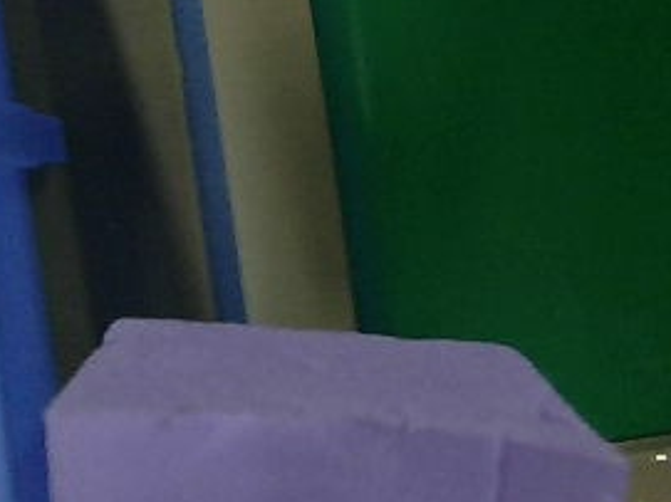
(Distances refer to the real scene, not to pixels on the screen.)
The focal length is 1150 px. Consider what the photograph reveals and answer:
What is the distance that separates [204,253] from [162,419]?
0.219 metres

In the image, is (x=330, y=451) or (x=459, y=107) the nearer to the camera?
(x=330, y=451)

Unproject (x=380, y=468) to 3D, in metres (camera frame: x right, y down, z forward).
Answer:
(0.005, 0.026, 0.138)

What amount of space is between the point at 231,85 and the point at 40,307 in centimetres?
8.8

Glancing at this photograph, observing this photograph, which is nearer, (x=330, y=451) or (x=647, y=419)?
(x=330, y=451)

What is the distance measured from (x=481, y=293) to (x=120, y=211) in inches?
4.71

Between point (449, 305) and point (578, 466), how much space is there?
0.480 feet

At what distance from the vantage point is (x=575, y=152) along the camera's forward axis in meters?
0.286

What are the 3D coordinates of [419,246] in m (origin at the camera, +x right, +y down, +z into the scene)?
(0.020, -0.001, 0.285)

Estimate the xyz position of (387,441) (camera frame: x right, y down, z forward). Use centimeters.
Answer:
(0.6, 2.3, 13.8)

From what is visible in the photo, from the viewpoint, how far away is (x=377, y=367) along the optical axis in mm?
154

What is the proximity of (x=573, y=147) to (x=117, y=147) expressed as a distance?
0.137m

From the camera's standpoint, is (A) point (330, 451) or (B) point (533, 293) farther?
(B) point (533, 293)

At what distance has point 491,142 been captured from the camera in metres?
0.284

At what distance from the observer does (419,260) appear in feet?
0.934

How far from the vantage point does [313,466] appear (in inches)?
5.38

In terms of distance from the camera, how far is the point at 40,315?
0.327 m

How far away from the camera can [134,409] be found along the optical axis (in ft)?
0.438

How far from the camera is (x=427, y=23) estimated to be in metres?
0.281

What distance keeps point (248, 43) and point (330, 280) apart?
7.7 cm

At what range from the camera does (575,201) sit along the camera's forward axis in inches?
11.30
